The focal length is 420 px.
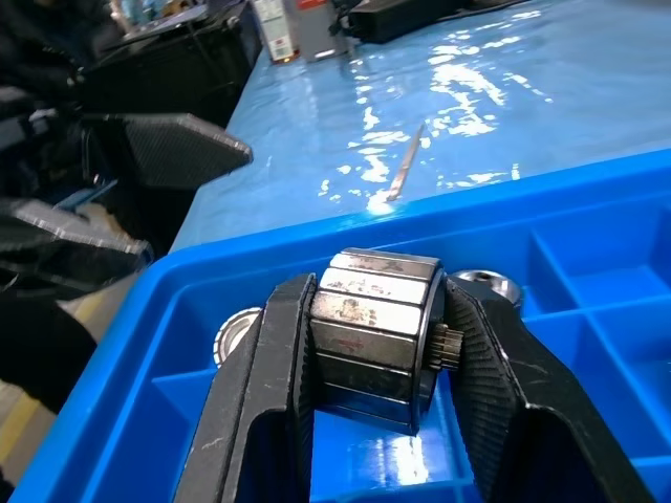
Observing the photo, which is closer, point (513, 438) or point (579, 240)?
point (513, 438)

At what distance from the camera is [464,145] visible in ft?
1.102

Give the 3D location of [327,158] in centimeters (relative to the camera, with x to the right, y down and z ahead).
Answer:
(-0.2, -8.7, 38.4)

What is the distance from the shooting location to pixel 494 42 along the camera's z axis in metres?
0.533

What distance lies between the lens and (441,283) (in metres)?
0.089

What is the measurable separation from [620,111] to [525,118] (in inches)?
2.62

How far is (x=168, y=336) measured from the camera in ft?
0.594

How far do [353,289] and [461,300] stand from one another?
0.022 m

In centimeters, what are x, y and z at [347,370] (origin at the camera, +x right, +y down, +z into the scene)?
(0.4, 2.3, 7.9)

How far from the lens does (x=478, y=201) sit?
0.167 m

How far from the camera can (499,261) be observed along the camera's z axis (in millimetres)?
179

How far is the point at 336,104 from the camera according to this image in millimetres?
501

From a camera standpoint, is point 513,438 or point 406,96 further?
point 406,96

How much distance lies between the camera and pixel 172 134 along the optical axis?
16.4 centimetres

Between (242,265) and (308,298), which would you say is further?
(242,265)

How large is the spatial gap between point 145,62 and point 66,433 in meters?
0.896

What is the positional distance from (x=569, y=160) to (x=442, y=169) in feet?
0.280

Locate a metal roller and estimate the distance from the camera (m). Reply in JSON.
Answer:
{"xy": [375, 337], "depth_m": 0.078}
